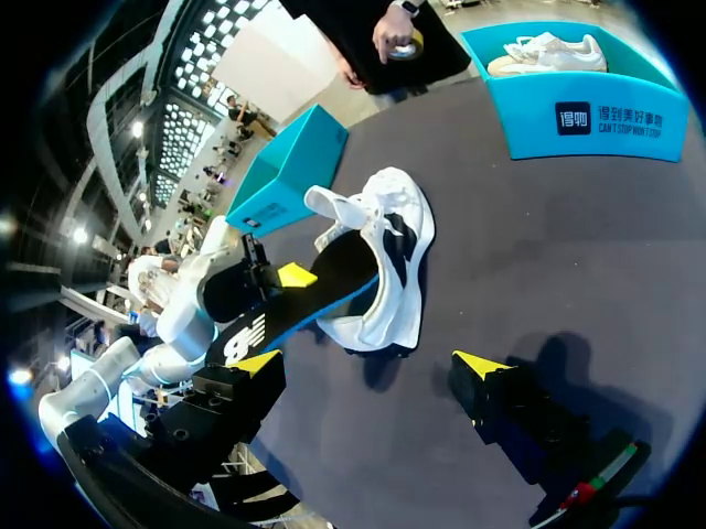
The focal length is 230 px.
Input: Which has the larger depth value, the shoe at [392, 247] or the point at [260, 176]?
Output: The point at [260, 176].
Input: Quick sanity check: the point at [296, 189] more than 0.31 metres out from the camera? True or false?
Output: True.
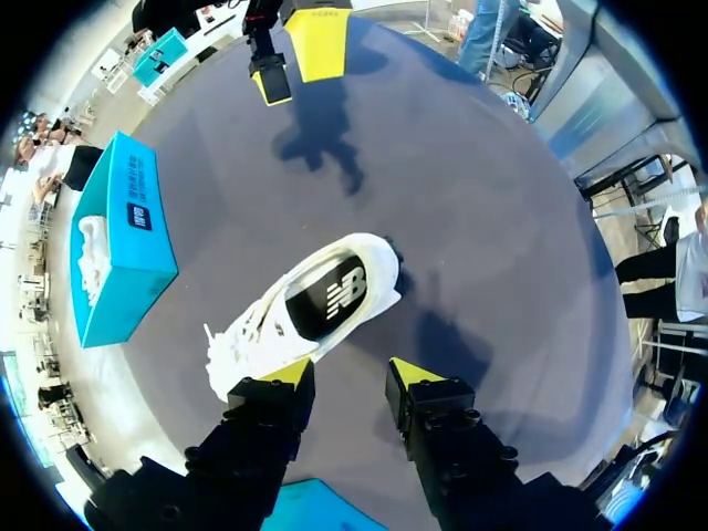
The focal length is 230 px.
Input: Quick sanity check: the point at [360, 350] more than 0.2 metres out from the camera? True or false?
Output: True.
